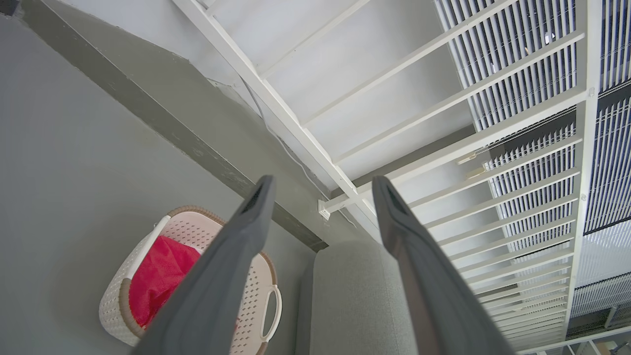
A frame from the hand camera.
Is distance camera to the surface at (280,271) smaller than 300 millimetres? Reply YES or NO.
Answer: NO.
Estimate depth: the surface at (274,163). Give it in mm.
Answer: Approximately 913 millimetres.
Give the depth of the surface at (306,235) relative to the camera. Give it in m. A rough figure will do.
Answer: Approximately 0.93 metres.
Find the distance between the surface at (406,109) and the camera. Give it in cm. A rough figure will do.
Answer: Approximately 102 centimetres.
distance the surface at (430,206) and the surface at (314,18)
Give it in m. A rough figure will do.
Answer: Approximately 0.96 metres.
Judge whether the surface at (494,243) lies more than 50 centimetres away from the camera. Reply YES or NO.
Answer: YES.
